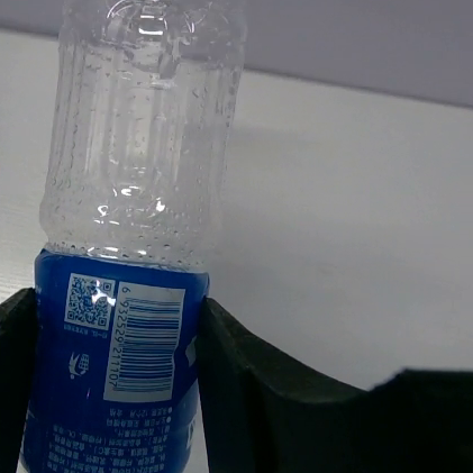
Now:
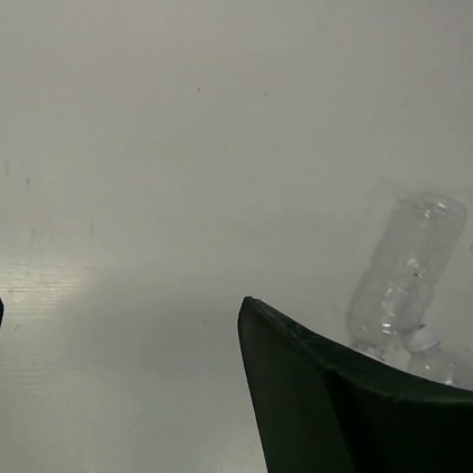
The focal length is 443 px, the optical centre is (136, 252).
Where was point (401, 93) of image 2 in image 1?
out of view
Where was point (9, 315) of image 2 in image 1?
out of view
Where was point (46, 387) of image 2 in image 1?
out of view
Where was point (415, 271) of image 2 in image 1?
out of view
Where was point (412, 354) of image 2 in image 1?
out of view
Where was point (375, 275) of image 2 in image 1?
out of view
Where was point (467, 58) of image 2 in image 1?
out of view
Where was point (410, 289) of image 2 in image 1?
out of view
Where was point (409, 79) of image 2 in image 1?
out of view
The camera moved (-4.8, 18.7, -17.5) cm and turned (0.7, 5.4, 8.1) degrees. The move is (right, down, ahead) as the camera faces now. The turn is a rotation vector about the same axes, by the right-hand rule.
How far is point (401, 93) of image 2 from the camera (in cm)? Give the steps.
Same point in image 1: out of view, so can't triangulate
Estimated depth ≈ 53.2 cm
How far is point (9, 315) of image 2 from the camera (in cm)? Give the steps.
Same point in image 1: out of view, so can't triangulate
Estimated depth ≈ 46.5 cm
